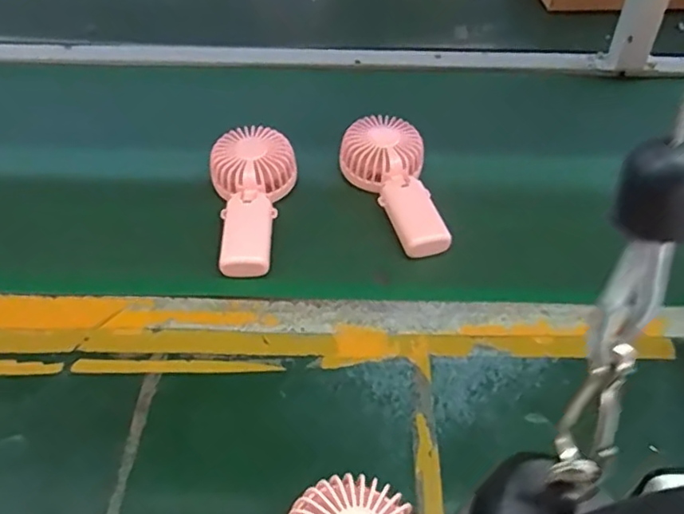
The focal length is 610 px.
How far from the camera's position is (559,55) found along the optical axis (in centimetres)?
81.6

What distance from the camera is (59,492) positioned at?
419mm

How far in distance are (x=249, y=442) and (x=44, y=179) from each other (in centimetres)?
38.9

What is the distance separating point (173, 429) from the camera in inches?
17.88

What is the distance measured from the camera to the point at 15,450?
1.435ft

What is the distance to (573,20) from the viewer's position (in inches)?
35.87

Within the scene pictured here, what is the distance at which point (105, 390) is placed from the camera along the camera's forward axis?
474mm

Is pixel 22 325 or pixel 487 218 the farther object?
pixel 487 218

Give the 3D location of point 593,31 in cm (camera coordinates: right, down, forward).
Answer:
(36.5, -32.7, 88.0)

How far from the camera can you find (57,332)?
0.51 m

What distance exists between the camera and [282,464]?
1.415ft

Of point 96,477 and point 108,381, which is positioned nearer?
point 96,477

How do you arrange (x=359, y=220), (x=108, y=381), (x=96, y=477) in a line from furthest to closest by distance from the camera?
(x=359, y=220) > (x=108, y=381) > (x=96, y=477)

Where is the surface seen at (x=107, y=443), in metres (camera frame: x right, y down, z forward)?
(-0.172, 0.137, 0.445)

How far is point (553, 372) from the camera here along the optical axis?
483 millimetres

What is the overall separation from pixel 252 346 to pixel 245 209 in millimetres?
150

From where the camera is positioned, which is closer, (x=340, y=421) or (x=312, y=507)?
(x=312, y=507)

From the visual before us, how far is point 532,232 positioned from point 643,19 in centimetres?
35.5

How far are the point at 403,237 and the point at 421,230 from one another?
0.058 ft

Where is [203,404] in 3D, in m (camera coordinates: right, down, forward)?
(-0.107, 0.114, 0.469)

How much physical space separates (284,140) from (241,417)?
299mm

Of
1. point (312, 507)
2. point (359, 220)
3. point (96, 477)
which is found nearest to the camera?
point (312, 507)

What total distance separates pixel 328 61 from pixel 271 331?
0.44 meters
